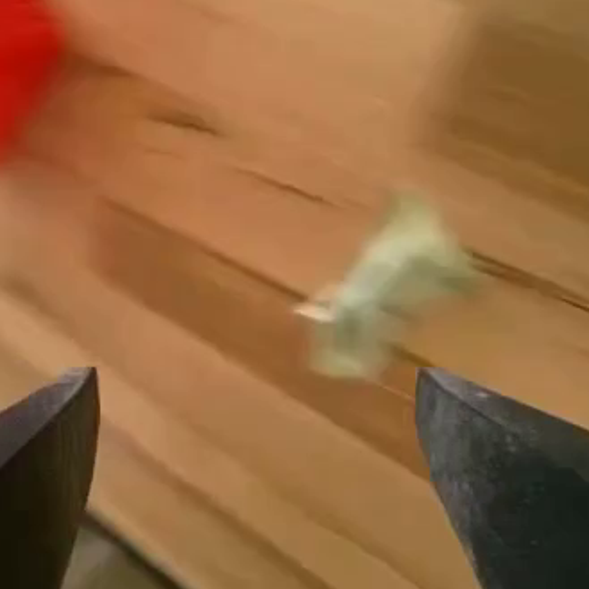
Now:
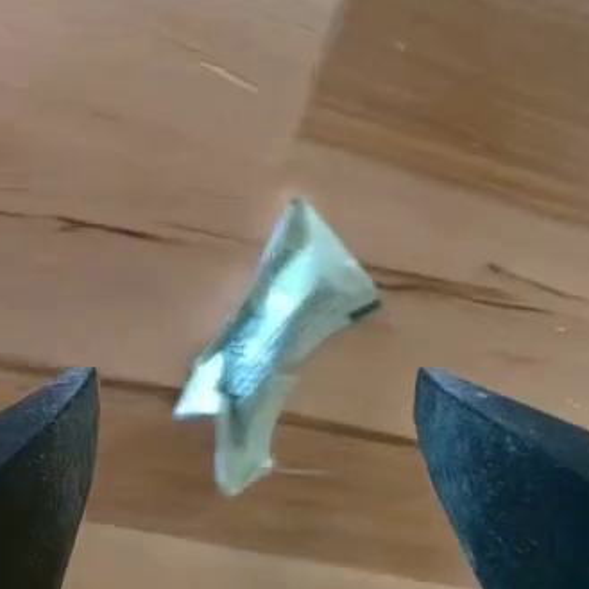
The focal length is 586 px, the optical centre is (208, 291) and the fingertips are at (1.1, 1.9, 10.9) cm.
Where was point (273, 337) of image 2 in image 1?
[380, 284]
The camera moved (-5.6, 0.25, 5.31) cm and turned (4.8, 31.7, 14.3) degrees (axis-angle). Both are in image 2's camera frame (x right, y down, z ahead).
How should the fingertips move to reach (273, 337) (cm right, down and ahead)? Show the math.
Same point in image 1: (380, 284)
Lens distortion: small
With the camera's turn undone = (380, 284) rotated by (-4.8, -31.7, -14.3) degrees = (50, 333)
Shift in x = 50 − 273 = -223 px
Pixels from centre = 50 − 208 = -158 px
Depth = (focal length × move right − pixels from centre × move ahead) / shift = (586 × (-5.6) − (-158) × 5.31) / (-223) = (-3281.6 − (-838.98)) / (-223) = -2442.62 / (-223) = 11.0 cm
Right of the camera = (x − centre x) × depth / focal length = (273 − 208) × 11.0 / 586 = 1.2 cm
Down from the camera = (y − centre y) × depth / focal length = (337 − 291) × 11.0 / 586 = 0.9 cm
From the fingertips = (right, down, depth) − fingertips = (1.2, 0.9, 11.0) − (1.1, 1.9, 10.9) = (0.1, -1.0, 0.1) cm
Between the fingers? yes
